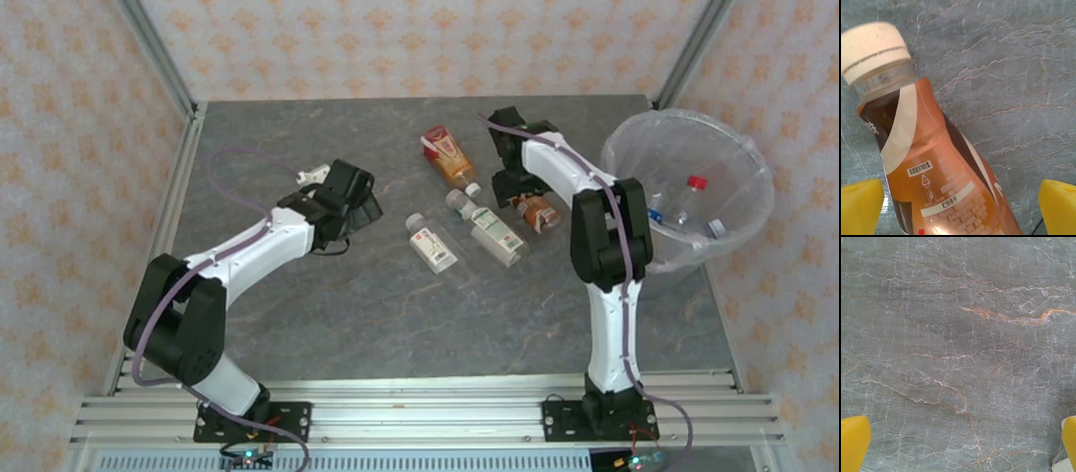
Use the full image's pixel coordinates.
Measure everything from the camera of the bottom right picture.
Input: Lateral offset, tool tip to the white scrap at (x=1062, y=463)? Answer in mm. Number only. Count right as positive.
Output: 103
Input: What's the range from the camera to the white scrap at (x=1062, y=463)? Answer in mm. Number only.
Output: 205
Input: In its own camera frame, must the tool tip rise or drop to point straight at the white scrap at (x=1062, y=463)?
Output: down
